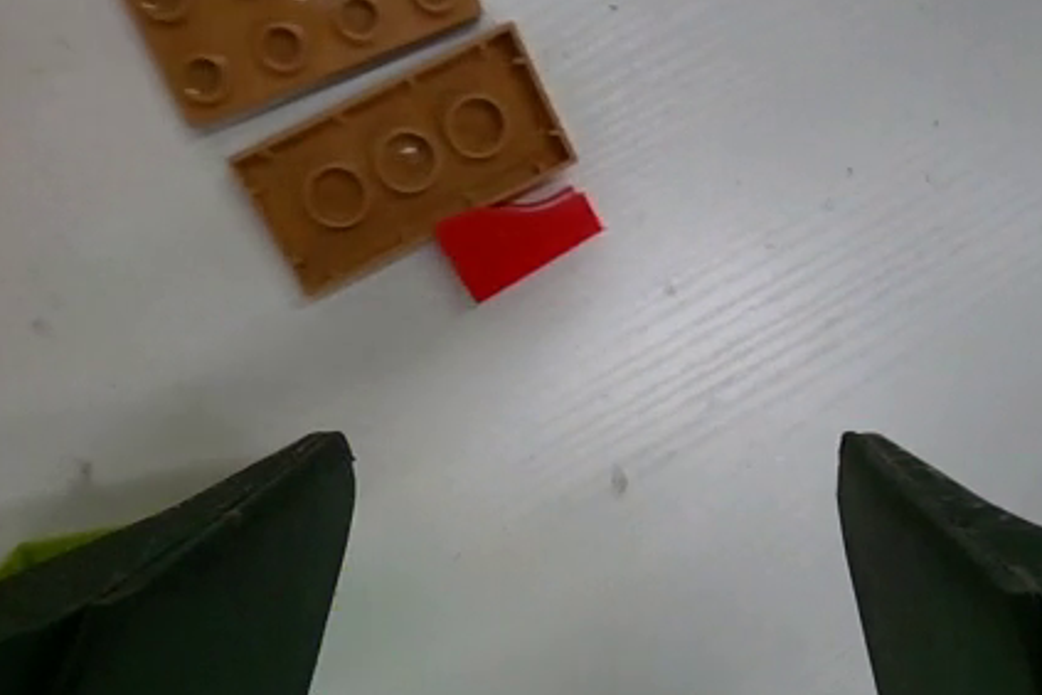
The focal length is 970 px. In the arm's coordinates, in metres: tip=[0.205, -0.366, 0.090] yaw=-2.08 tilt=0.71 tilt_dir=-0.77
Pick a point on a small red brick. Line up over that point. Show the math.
Small red brick: at (521, 245)
Where the gripper would land: (526, 351)
Gap right in the image ≈ -0.002 m
Gap up in the image ≈ 0.026 m
Image right, in the arm's axes = (cos(yaw), sin(yaw)) = (cos(-2.08), sin(-2.08)) = (-0.487, -0.873)
Image up, in the arm's axes = (-sin(yaw), cos(yaw)) = (0.873, -0.487)
Move = gap right * image right + gap up * image up = -0.002 * (-0.487, -0.873) + 0.026 * (0.873, -0.487) = (0.024, -0.011) m
New position = tip + move = (0.205, -0.366) + (0.024, -0.011) = (0.229, -0.377) m
Length of the move = sqrt(0.024^2 + (-0.011)^2) = 0.026 m
Already lined up (within 0.02 m)? 0.026 >= 0.02, so no
